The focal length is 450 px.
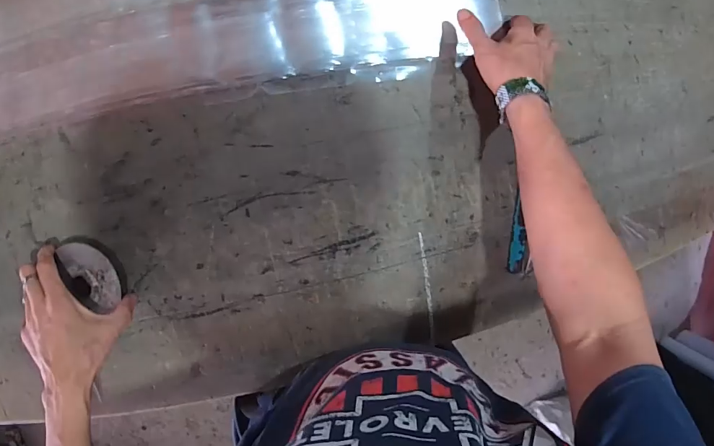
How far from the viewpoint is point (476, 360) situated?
147.5 centimetres

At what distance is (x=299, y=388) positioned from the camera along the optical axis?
41.8 centimetres

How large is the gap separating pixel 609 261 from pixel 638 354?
3.27 inches

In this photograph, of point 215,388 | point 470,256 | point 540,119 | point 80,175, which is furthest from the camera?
point 470,256

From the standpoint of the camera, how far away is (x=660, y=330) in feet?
5.430

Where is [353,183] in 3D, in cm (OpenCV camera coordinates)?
(-0.3, -4.3, 48.6)

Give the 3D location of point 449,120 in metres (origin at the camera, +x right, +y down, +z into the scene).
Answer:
(0.108, -0.119, 0.501)

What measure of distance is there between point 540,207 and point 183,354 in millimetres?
410

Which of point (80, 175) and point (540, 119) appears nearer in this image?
point (540, 119)

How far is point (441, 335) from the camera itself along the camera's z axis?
21.15 inches

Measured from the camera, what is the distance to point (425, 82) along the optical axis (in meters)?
0.486

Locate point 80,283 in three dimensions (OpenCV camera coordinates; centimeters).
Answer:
(-29.7, 7.1, 40.9)

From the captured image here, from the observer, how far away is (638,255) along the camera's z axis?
60.3 centimetres

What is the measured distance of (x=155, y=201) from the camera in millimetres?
438

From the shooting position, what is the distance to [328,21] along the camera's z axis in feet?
1.473

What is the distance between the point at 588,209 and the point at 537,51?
184 mm

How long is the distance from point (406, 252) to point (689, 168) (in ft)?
1.768

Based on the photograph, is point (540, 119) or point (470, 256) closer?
point (540, 119)

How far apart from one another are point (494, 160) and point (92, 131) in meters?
0.467

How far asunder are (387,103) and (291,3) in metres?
0.155

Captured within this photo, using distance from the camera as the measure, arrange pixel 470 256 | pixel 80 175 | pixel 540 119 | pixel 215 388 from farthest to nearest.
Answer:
pixel 470 256, pixel 215 388, pixel 80 175, pixel 540 119

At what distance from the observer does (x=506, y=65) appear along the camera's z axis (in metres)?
0.402

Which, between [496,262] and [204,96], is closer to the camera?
[204,96]
